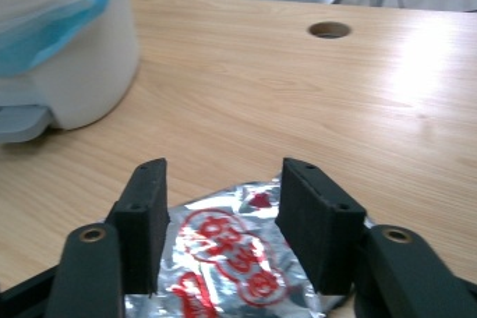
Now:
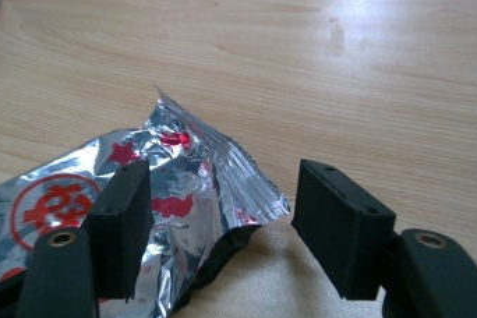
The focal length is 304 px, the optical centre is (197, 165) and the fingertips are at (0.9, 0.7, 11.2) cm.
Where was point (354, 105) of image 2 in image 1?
[447, 191]
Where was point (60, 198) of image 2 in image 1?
[216, 227]
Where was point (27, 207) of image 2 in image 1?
[192, 229]
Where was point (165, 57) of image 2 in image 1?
[280, 128]
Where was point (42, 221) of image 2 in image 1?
[206, 241]
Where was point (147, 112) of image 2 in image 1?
[269, 170]
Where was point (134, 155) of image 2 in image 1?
[268, 204]
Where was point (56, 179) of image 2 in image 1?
[210, 212]
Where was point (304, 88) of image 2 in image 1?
[401, 170]
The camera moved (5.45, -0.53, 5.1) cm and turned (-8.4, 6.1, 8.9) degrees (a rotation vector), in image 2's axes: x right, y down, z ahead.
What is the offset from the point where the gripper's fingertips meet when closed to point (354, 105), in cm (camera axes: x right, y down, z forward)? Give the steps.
Same point in image 1: (447, 191)
Lens distortion: small
With the camera's turn undone = (447, 191) rotated by (8.4, -6.1, -8.9) degrees = (396, 112)
Parallax in x = 396 - 354 = 42 px
Pixels from centre = 396 - 197 = 199 px
Depth = (focal length * move right - pixels from centre * move ahead) / parallax = (304 * 5.45 - 199 * 5.1) / 42 = (1656.8 - 1014.9) / 42 = 641.9 / 42 = 15.3 cm
Right of the camera = (x - centre x) * depth / focal length = (354 - 197) * 15.3 / 304 = 7.9 cm
Down from the camera = (y - centre y) * depth / focal length = (105 - 165) * 15.3 / 304 = -3.0 cm
From the fingertips = (right, down, depth) - fingertips = (7.9, -3.0, 15.3) - (0.9, 0.7, 11.2) = (7.0, -3.7, 4.1) cm
If I closed now, would that point be between the fingertips? no
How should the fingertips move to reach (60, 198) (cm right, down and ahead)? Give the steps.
Same point in image 1: (216, 227)
Lens distortion: small
With the camera's turn undone = (216, 227) rotated by (8.4, -6.1, -8.9) degrees = (189, 181)
Parallax in x = 189 - 60 = 129 px
Pixels from centre = 189 - 197 = -8 px
Depth = (focal length * move right - pixels from centre * move ahead) / parallax = (304 * 5.45 - (-8) * 5.1) / 129 = (1656.8 - (-40.8)) / 129 = 1697.6 / 129 = 13.2 cm
Right of the camera = (x - centre x) * depth / focal length = (60 - 197) * 13.2 / 304 = -5.9 cm
Down from the camera = (y - centre y) * depth / focal length = (198 - 165) * 13.2 / 304 = 1.4 cm
From the fingertips = (right, down, depth) - fingertips = (-5.9, 1.4, 13.2) - (0.9, 0.7, 11.2) = (-6.8, 0.7, 2.0) cm
If I closed now, would that point be between the fingertips? no
